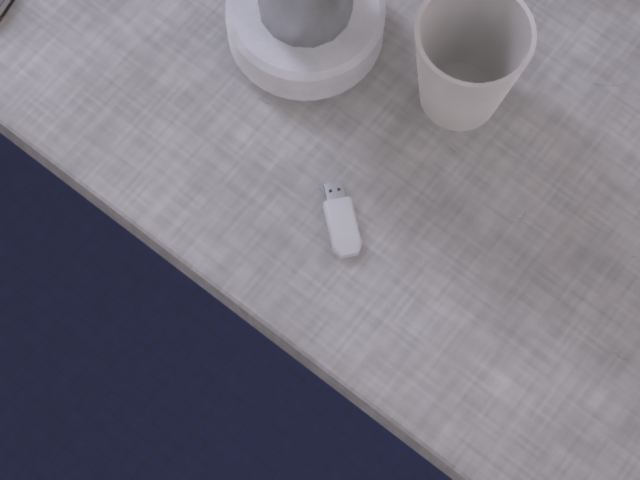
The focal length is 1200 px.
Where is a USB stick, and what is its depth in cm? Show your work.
Position in the image: (341, 220)
Edge pixels: (332, 182), (349, 256)
Size in pixels = sqrt((349 - 332)**2 + (256 - 182)**2) = 76 px
True size ~ 4.9 cm
Distance = focal length * true size / size in pixels = 1200 * 4.9 / 76 = 77.4 cm
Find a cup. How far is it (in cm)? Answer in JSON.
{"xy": [470, 56], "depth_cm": 76.9}
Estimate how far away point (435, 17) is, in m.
0.72
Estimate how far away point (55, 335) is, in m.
1.64
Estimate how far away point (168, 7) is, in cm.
79.2
